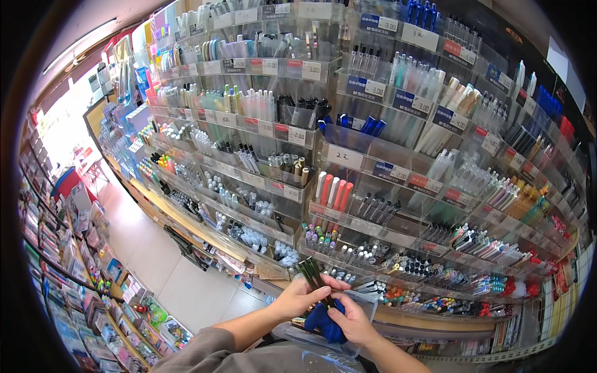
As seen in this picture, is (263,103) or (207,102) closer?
(263,103)

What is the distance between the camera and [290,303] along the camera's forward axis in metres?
0.266

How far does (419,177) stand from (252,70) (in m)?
0.325

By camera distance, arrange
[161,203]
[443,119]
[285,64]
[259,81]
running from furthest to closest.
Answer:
[161,203], [259,81], [285,64], [443,119]

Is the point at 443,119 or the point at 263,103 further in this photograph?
the point at 263,103

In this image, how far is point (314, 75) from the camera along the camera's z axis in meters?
0.250

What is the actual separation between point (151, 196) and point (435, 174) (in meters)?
1.095

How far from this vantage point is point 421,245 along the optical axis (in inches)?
11.50

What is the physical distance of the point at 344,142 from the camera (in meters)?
0.281

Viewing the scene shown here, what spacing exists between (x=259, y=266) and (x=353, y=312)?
0.335 m

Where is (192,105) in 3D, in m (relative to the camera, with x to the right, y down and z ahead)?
(-0.267, -0.184, 0.346)

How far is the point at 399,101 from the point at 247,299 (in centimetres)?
155.9

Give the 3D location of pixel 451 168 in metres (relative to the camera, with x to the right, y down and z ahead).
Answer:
(0.233, -0.031, 0.252)

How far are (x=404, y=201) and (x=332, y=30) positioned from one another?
1.062 ft

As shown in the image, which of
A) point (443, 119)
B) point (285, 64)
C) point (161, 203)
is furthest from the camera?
point (161, 203)

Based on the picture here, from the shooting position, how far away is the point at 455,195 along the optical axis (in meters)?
0.241

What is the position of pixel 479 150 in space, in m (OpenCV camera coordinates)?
(0.287, -0.062, 0.224)

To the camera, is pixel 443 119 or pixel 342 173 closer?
pixel 443 119

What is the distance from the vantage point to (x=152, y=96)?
1.274ft

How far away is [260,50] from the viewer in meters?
0.254

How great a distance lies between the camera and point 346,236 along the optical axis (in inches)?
15.52

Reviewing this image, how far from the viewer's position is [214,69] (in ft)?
0.973

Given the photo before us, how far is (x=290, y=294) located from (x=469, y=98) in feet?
1.322
